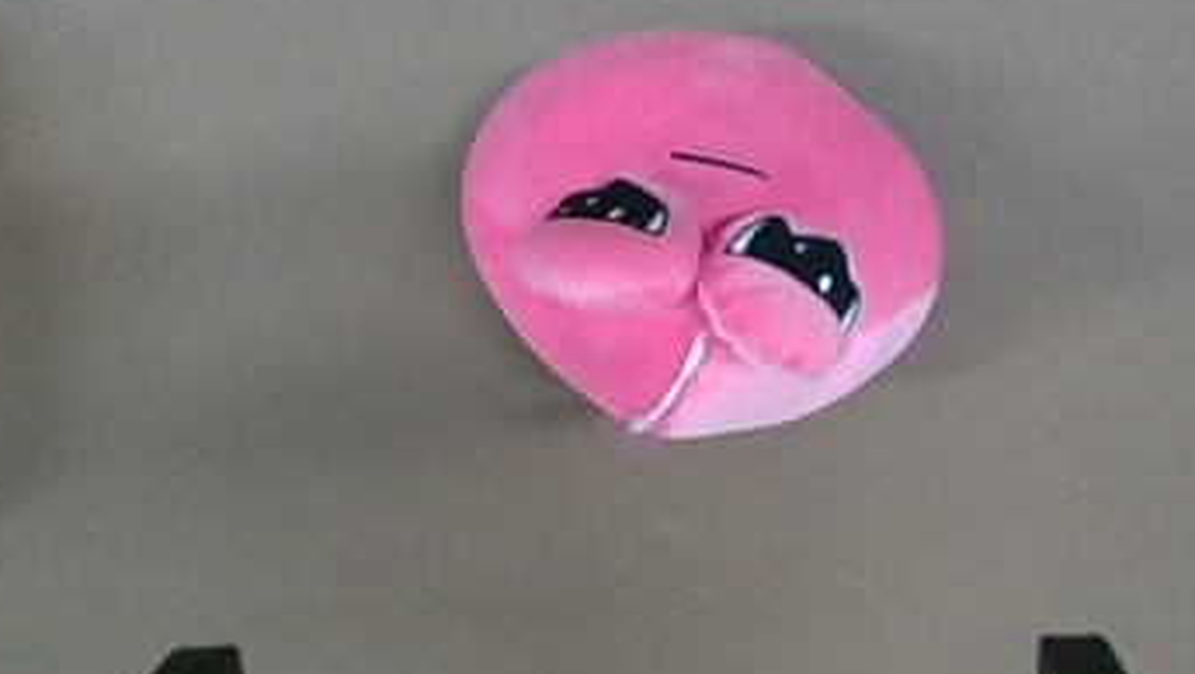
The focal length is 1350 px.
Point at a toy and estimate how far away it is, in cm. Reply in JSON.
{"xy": [706, 237], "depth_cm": 45.2}
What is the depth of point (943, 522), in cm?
62.4
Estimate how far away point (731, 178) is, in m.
0.470
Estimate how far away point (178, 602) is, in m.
0.645
